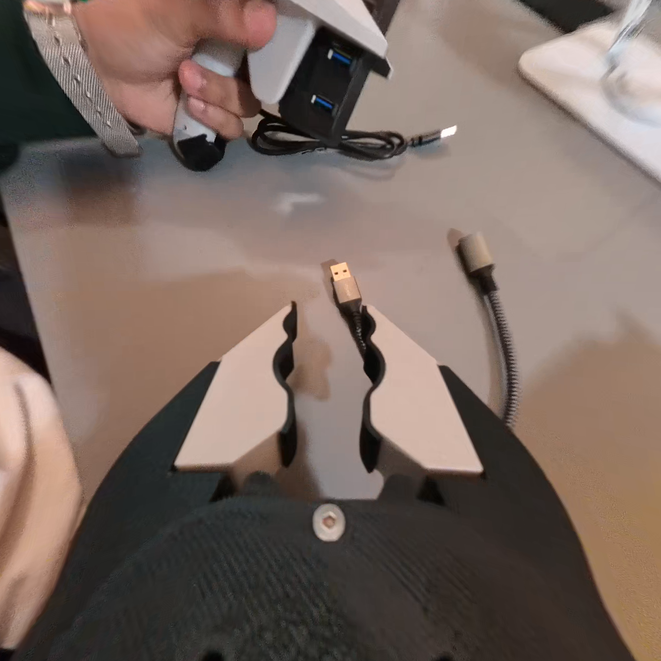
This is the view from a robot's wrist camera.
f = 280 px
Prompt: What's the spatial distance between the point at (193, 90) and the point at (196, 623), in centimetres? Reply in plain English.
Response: A string stretched from the point at (193, 90) to the point at (196, 623) would measure 24.3 centimetres.

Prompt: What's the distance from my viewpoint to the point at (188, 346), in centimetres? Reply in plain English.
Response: Looking through the camera, the point at (188, 346) is about 17.5 centimetres away.

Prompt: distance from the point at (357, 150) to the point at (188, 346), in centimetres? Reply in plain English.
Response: The distance of the point at (357, 150) from the point at (188, 346) is about 20.0 centimetres.

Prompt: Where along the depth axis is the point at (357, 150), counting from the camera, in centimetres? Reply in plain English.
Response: In camera coordinates, the point at (357, 150) has a depth of 22.7 centimetres.

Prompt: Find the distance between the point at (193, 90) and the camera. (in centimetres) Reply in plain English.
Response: Along the camera's viewing axis, the point at (193, 90) is 17.4 centimetres out.

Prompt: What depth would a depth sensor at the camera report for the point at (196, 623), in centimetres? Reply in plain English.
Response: From the lens, the point at (196, 623) is about 3.9 centimetres away.

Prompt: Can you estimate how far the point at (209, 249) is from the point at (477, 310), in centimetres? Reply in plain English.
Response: Measured in 3D, the distance from the point at (477, 310) to the point at (209, 249) is 19.5 centimetres.

